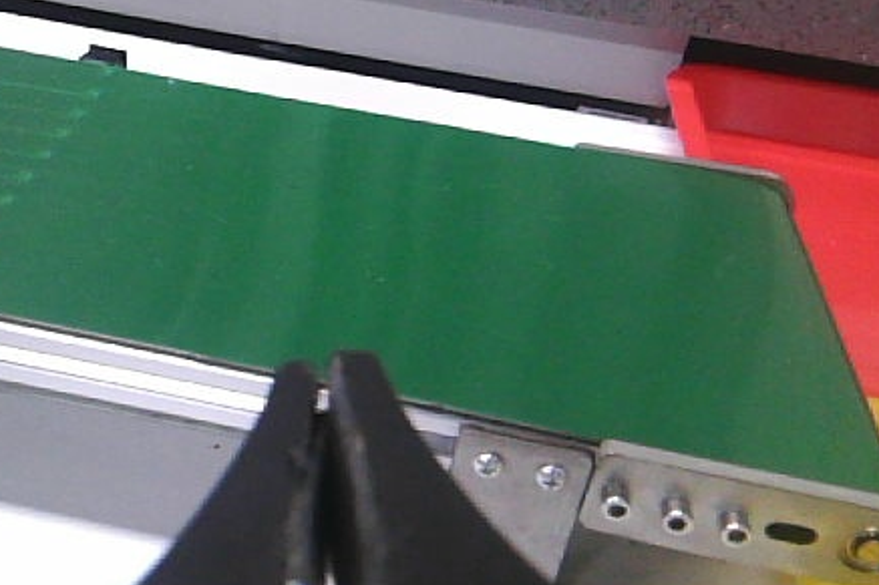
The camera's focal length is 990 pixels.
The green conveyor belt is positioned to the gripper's right.
